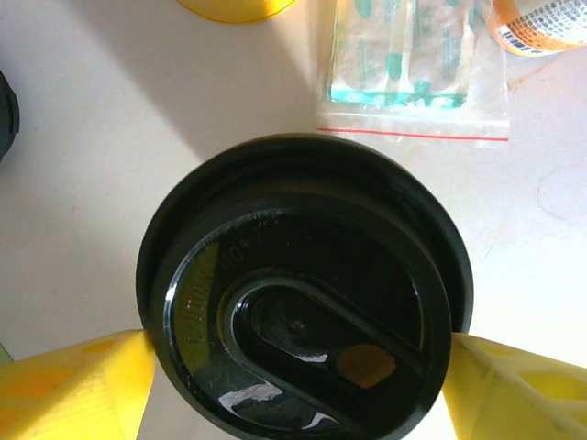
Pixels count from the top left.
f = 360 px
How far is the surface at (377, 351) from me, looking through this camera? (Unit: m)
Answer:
0.088 meters
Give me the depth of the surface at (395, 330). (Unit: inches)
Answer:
3.3 inches
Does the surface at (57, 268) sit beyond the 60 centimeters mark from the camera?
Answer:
No
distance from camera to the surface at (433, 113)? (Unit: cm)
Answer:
17.8 centimeters
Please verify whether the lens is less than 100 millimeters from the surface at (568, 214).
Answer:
No
